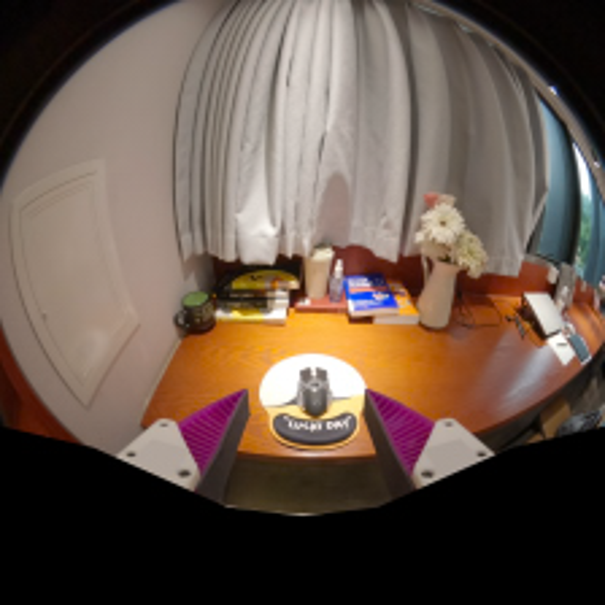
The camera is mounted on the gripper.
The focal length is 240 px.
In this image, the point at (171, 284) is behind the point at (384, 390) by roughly 8 cm.
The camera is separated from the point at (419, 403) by 45 cm.
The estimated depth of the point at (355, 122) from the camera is 48 cm.
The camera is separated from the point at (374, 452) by 36 cm.
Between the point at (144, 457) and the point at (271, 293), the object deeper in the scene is the point at (271, 293).
